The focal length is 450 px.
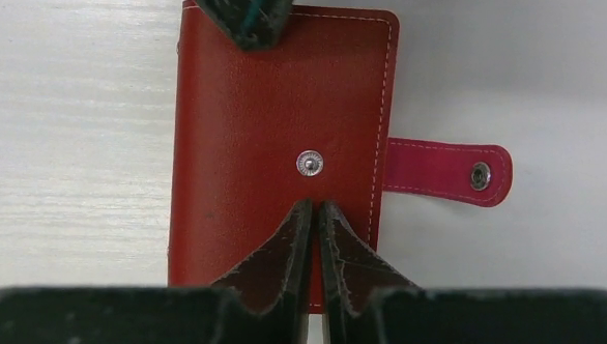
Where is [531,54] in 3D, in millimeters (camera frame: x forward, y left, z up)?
(176, -93, 48)

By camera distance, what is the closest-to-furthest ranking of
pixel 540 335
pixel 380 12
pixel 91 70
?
pixel 540 335 < pixel 380 12 < pixel 91 70

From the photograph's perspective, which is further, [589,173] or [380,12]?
[589,173]

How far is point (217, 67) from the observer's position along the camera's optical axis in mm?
147

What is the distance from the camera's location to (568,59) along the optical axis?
0.583 ft

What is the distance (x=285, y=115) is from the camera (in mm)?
149

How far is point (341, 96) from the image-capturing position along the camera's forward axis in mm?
148

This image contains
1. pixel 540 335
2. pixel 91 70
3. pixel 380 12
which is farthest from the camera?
pixel 91 70

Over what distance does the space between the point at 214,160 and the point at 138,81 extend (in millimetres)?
46

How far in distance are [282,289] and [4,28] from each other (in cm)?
15.2

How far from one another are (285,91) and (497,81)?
90 millimetres

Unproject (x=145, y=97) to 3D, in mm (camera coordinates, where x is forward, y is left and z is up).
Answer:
(168, 59, 28)

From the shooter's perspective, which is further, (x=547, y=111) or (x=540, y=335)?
(x=547, y=111)

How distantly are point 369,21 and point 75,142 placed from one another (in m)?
0.115

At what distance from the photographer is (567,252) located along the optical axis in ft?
0.613

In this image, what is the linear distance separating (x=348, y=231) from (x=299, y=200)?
38mm

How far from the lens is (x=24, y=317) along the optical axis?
34mm

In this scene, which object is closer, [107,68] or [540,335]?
[540,335]

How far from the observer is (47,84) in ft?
0.541

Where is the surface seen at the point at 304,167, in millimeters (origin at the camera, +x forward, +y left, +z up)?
(151, 0, 2)

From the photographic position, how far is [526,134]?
0.590 ft

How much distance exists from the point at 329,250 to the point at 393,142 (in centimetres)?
8.5

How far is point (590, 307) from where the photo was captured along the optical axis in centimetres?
3.3
